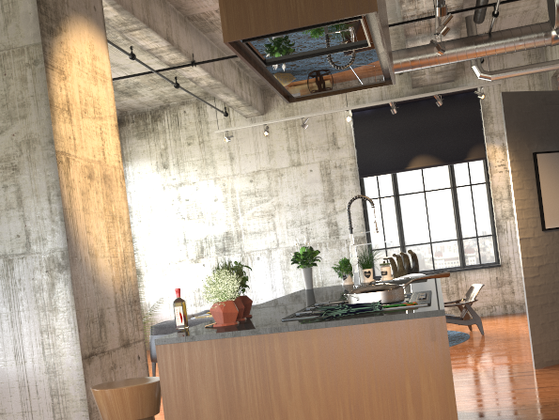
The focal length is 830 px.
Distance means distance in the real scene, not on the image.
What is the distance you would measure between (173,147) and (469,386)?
10.7 metres

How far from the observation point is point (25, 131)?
662 cm

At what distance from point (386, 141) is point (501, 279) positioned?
3.54 m

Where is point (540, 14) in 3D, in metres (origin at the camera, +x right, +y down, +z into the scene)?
(4.44, -3.32, 15.14)

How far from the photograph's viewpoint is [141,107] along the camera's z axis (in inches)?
713

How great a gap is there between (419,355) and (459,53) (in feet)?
33.1

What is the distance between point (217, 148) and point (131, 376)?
10.8 m

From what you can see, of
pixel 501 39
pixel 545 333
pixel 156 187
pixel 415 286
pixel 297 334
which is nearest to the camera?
pixel 297 334

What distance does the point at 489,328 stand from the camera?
1442 cm

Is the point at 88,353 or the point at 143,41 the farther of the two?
the point at 143,41

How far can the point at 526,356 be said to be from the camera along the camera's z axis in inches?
417

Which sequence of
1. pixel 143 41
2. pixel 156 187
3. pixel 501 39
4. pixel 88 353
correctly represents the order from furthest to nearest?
pixel 156 187 → pixel 501 39 → pixel 143 41 → pixel 88 353

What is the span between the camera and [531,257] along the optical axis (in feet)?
31.7

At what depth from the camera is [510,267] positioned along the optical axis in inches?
659

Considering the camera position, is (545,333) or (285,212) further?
(285,212)

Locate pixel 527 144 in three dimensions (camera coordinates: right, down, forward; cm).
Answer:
(279, -73, 984)

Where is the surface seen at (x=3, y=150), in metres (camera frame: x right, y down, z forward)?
(-2.24, -0.49, 6.65)

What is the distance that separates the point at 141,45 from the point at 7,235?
5256 mm

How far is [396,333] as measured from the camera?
344cm

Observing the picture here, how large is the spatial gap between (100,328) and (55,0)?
2787mm

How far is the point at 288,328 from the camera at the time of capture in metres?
3.52

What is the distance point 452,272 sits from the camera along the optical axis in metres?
16.9

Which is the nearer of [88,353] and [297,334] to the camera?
[297,334]
